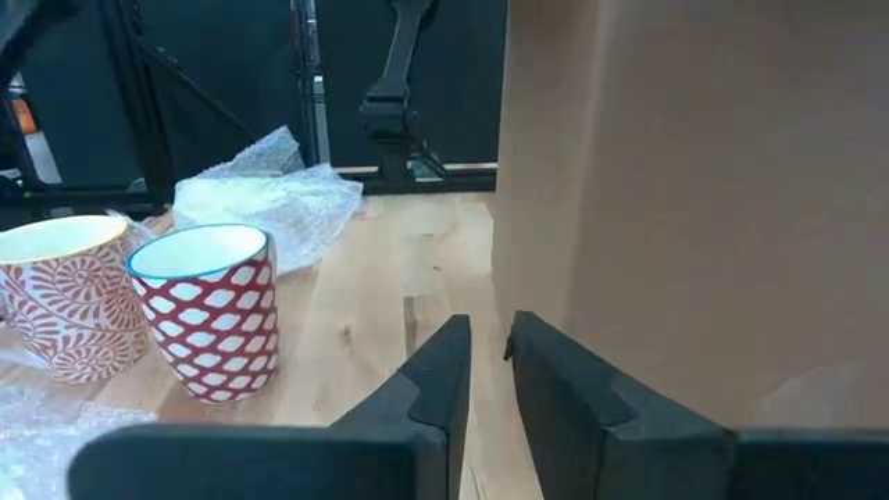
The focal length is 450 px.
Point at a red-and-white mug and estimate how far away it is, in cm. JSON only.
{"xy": [209, 313], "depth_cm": 27.6}
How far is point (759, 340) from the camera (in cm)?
21.4
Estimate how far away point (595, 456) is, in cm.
6.1
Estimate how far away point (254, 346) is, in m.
0.306
